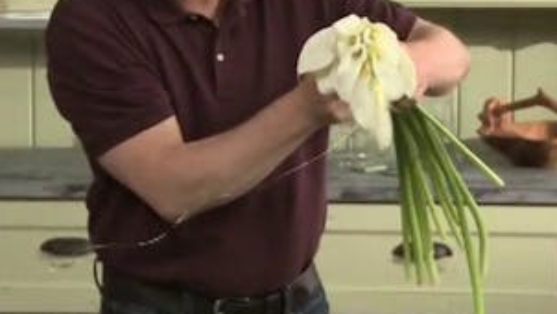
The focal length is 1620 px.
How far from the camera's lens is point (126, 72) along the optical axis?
7.41 ft

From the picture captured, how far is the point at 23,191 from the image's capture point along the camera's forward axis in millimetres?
3424

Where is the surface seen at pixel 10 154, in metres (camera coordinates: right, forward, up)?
(-0.63, 3.81, 0.01)

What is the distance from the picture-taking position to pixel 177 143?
2186 mm

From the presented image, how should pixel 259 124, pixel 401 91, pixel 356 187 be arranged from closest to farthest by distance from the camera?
pixel 401 91, pixel 259 124, pixel 356 187

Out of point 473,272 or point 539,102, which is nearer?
point 473,272

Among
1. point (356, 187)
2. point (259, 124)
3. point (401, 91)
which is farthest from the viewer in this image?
point (356, 187)

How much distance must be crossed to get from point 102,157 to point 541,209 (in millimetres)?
1330

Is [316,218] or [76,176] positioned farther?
[76,176]

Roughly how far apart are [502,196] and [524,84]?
22.1 inches

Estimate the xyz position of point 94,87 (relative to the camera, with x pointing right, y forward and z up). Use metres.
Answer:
(-0.26, 2.26, 0.10)

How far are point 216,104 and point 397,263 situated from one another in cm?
116

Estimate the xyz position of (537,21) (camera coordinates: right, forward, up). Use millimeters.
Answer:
(608, 3782, 318)

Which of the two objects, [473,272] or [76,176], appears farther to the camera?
[76,176]

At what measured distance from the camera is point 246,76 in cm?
234

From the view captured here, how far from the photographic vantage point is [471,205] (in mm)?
1873

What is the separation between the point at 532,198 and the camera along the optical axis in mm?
3311

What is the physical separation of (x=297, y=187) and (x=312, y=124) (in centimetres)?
36

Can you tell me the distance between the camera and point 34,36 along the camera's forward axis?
3.90 m

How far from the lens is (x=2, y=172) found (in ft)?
11.6

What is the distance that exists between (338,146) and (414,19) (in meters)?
1.24

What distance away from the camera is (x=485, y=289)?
335cm

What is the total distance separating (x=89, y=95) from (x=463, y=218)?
24.6 inches
